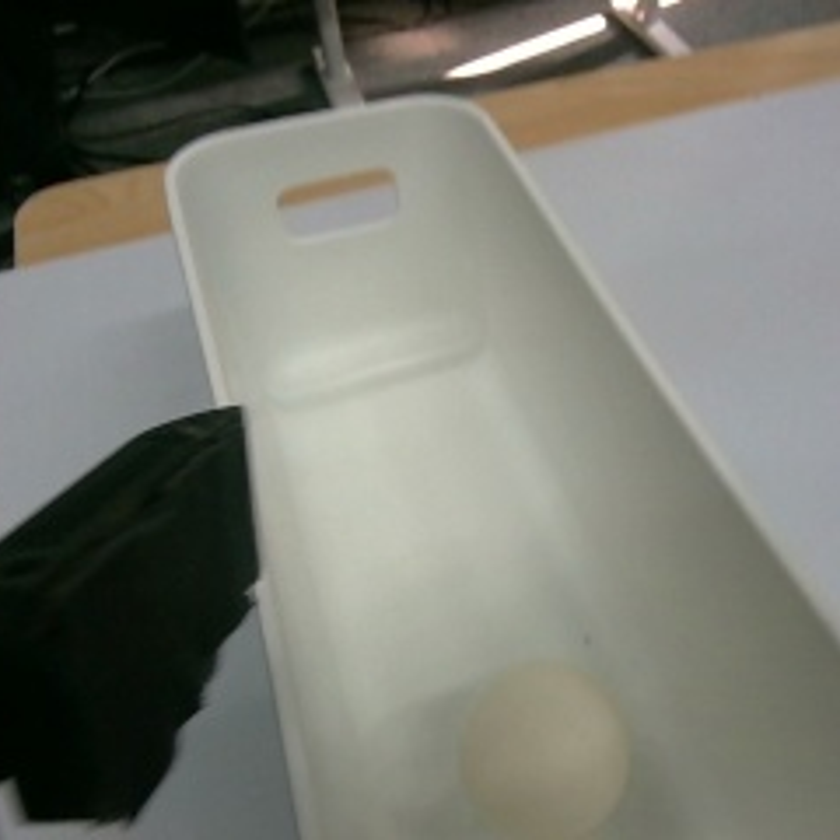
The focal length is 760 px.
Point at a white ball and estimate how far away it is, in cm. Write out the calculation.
Pixel: (544, 747)
Endpoints: (463, 750), (628, 750)
Span in pixels = 628 - 463 = 165 px
True span ≈ 4.5 cm
Distance from the camera = focal length * true span / span in pixels = 760 * 4.5 / 165 = 20.7 cm
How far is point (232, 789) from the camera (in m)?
0.208
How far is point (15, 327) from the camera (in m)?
0.315
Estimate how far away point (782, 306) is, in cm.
32.4
